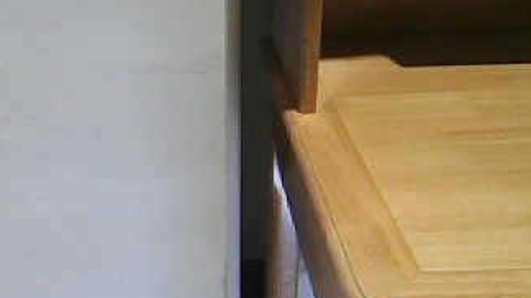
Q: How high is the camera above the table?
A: 29 cm
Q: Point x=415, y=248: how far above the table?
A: 0 cm
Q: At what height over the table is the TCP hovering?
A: 21 cm
